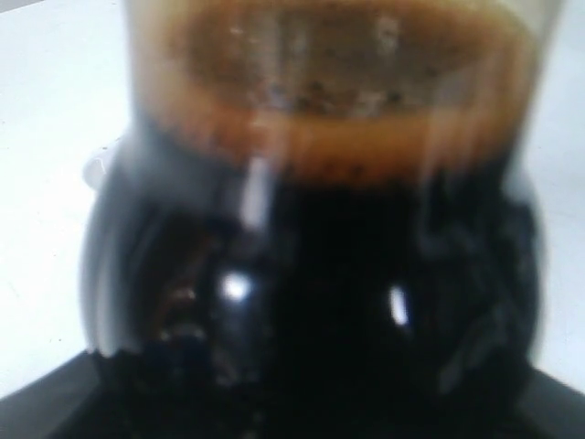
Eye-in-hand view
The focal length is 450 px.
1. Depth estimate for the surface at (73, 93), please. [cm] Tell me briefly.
About 39.9 centimetres.
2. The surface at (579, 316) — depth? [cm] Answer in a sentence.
Its depth is about 23.2 centimetres.
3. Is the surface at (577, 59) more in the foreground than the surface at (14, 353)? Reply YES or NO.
NO
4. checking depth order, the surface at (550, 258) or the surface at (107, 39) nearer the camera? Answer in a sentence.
The nearer one is the surface at (550, 258).
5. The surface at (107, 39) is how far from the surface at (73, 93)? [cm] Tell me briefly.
Looks like 10.6 centimetres.
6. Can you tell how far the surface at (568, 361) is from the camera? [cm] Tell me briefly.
Estimated at 21.3 centimetres.
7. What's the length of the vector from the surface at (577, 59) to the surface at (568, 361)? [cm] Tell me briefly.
About 35.8 centimetres.
